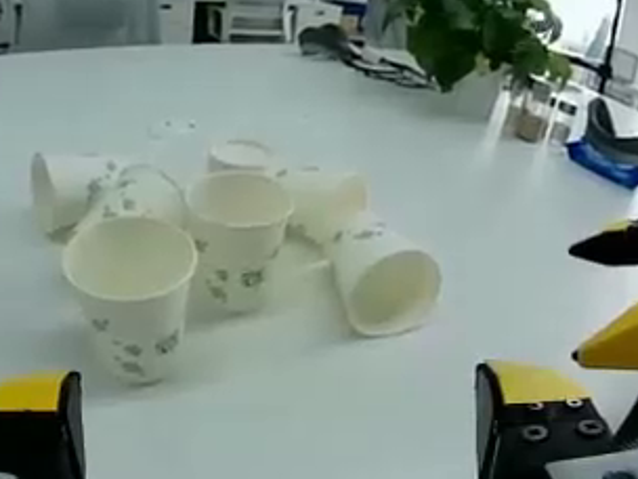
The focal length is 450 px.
In this image, the depth of the potted plant at x=477, y=22 is roughly 719 mm.
In this image, the depth of point x=105, y=246 is roughly 241 mm.
In this image, the depth of the tipped cup at x=385, y=280 is roughly 314 mm.
